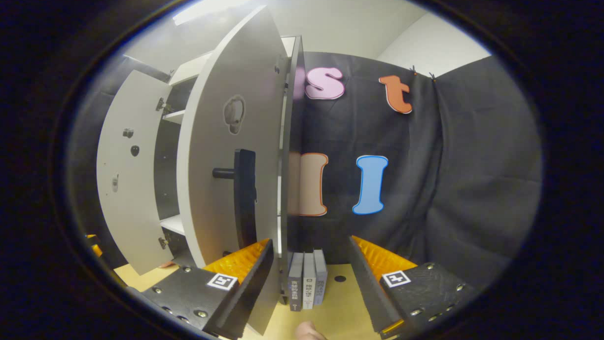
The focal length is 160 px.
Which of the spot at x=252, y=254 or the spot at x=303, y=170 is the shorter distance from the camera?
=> The spot at x=252, y=254
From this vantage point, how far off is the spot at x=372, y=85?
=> Roughly 65.9 cm
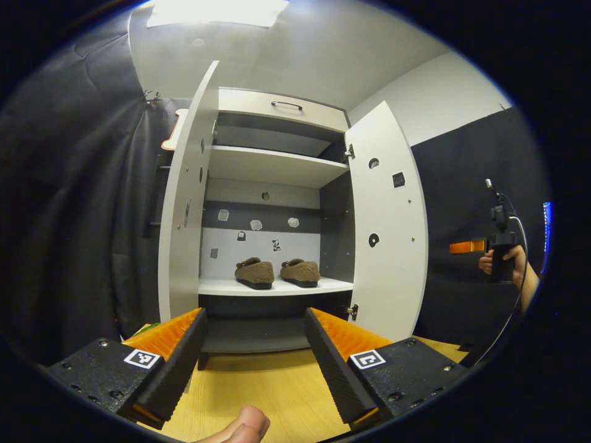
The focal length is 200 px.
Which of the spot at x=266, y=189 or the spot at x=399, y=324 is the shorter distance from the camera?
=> The spot at x=399, y=324
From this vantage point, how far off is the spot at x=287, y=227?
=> Roughly 78.7 cm
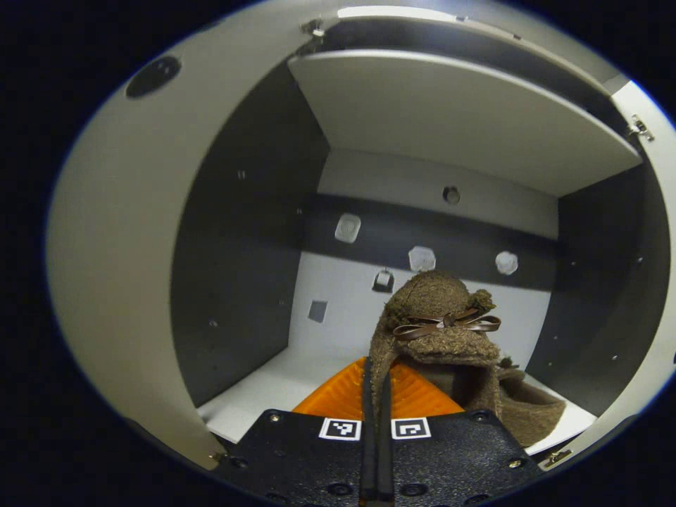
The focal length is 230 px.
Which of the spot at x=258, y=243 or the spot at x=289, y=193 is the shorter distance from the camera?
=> The spot at x=258, y=243
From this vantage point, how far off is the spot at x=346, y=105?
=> Roughly 24.6 cm
